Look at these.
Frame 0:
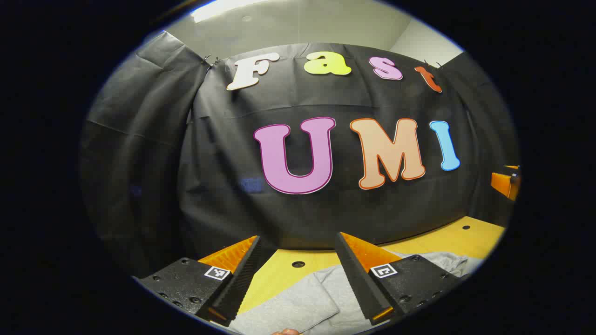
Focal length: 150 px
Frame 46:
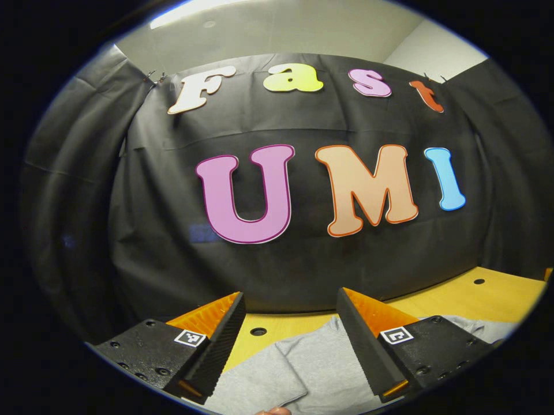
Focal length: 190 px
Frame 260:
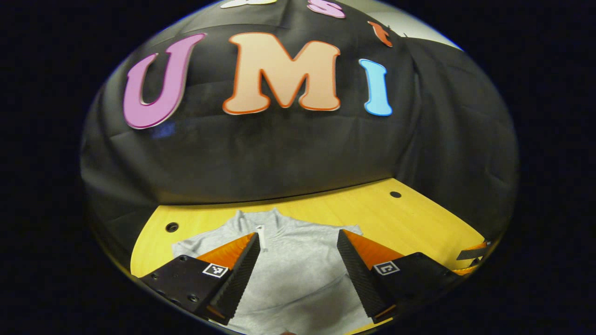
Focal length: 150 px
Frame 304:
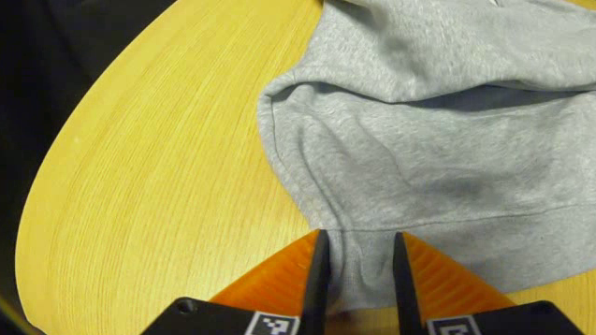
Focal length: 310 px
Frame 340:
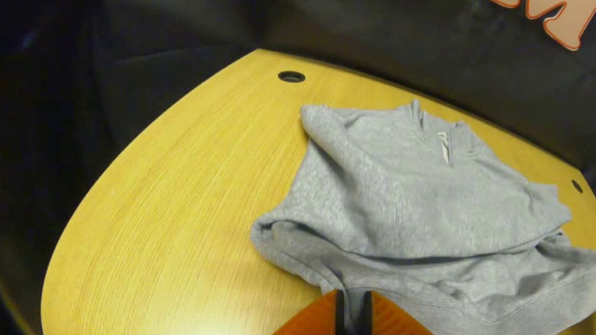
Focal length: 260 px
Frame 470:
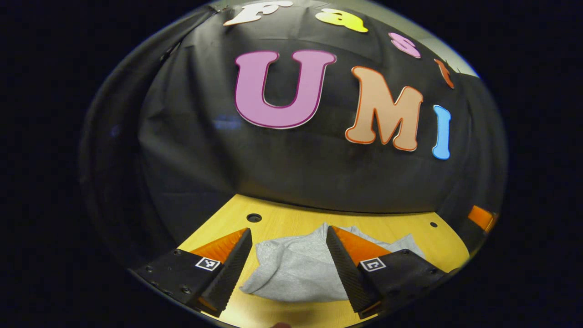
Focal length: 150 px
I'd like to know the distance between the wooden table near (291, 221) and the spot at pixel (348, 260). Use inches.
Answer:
around 16.6 inches
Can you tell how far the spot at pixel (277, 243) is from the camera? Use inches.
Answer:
around 13.3 inches
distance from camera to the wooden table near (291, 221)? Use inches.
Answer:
around 18.6 inches
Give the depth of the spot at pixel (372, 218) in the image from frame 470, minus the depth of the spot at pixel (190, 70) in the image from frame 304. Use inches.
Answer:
9.3 inches
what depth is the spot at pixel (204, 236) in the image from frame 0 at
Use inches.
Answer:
around 21.8 inches
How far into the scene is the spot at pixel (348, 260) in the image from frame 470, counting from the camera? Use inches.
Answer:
around 3.0 inches
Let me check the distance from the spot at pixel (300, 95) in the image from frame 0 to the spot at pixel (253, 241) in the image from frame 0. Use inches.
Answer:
around 26.0 inches
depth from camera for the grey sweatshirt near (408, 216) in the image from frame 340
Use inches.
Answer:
around 8.4 inches
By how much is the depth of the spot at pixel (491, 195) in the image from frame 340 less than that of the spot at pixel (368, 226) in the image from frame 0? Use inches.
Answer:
9.7 inches
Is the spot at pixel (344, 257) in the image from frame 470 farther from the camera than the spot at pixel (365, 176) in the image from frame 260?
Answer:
no
